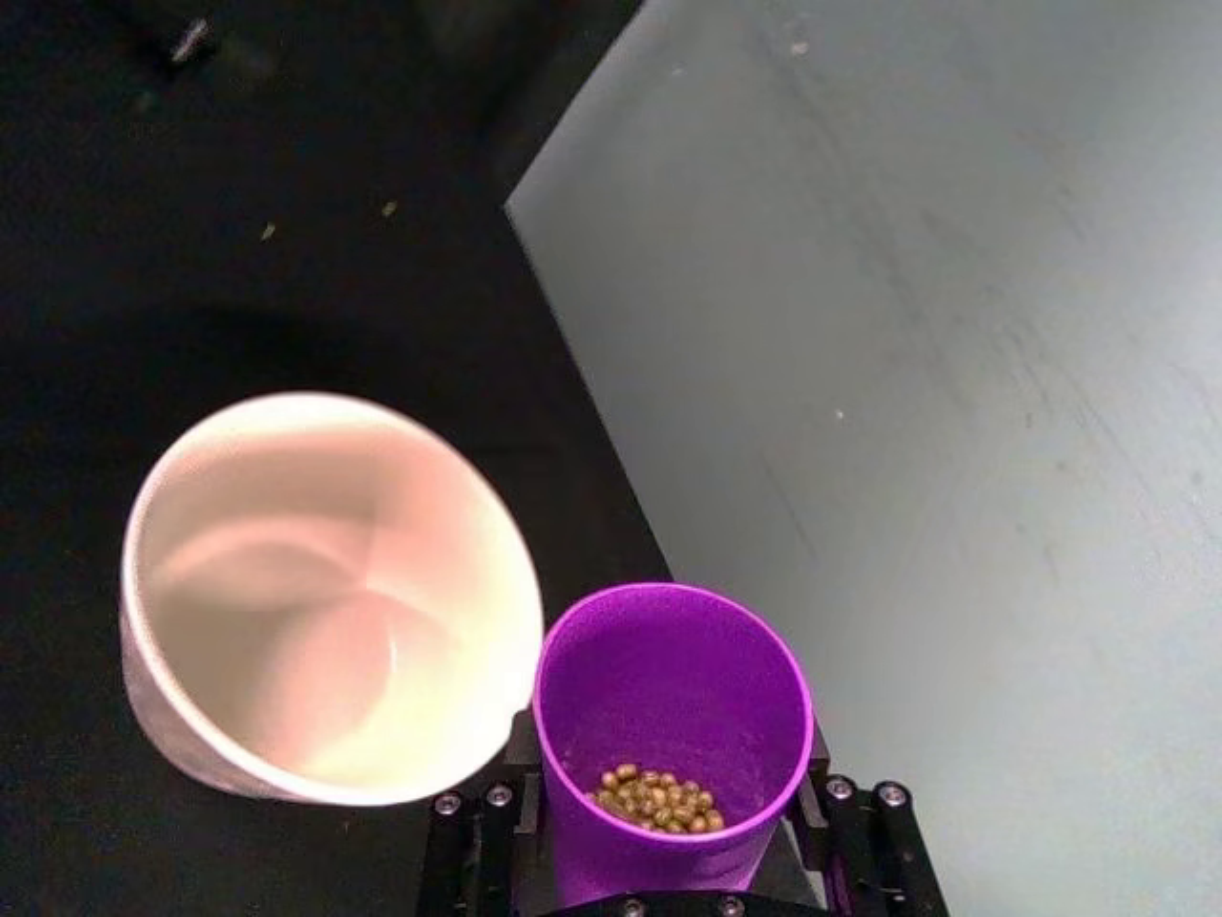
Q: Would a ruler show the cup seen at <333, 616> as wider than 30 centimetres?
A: No.
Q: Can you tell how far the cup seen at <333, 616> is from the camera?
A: About 28.9 centimetres.
